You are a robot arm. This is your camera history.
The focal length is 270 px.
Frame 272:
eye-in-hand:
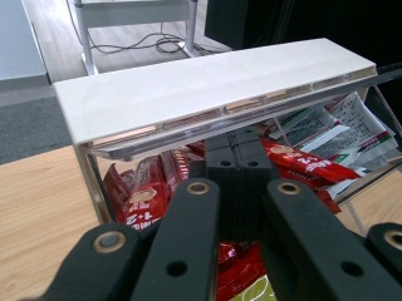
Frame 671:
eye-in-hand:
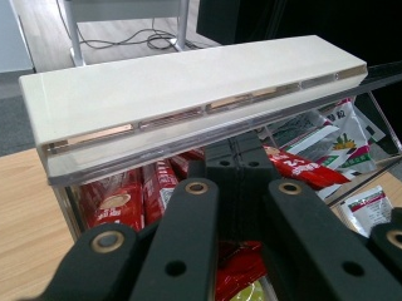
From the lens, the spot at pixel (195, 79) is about 18.4 centimeters away.
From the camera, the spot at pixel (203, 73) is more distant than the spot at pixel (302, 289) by 13.6 centimeters.
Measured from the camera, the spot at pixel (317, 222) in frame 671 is 6.2 centimeters away.
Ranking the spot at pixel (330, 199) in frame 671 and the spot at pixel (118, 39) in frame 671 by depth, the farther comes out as the spot at pixel (118, 39) in frame 671.
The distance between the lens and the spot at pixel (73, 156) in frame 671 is 11.8 centimeters.
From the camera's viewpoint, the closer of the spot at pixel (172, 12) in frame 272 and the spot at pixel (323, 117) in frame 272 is the spot at pixel (323, 117) in frame 272.
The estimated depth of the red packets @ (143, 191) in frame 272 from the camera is 16.4 centimeters.
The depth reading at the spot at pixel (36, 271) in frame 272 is 32.8 centimeters.
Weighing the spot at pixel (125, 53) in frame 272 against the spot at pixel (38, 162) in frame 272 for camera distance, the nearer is the spot at pixel (38, 162) in frame 272.
